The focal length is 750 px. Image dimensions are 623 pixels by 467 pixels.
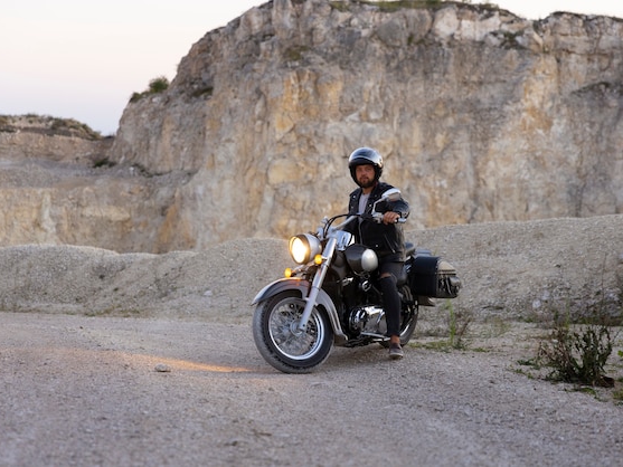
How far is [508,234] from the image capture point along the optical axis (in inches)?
670

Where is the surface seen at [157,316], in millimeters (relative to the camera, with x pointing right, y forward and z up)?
(-3266, 15905, -1763)

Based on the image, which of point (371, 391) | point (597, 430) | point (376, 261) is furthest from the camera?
point (376, 261)

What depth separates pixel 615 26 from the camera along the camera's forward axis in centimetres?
3125

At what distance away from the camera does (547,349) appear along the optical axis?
7.42m

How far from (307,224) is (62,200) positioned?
1162 centimetres

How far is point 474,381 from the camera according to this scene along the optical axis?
625 centimetres

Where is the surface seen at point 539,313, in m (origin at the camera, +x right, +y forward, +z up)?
(3.71, 12.29, -1.30)

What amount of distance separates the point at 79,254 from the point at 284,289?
1575 centimetres

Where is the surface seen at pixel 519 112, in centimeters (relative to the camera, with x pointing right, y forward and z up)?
(831, 3022, 485)

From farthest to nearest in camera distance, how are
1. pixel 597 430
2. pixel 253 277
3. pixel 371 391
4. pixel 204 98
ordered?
1. pixel 204 98
2. pixel 253 277
3. pixel 371 391
4. pixel 597 430

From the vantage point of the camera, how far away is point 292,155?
1183 inches

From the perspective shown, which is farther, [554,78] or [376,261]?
[554,78]

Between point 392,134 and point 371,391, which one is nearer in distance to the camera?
point 371,391

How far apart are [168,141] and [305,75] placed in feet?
27.8

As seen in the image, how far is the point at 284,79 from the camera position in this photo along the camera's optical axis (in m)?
30.1

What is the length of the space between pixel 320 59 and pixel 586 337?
992 inches

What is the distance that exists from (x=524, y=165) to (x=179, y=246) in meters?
14.4

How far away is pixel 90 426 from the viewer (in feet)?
13.4

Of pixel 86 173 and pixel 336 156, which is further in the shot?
pixel 86 173

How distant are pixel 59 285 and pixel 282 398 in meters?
15.7

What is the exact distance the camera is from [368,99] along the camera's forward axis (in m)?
30.5

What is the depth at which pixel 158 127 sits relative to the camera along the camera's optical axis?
36066 mm
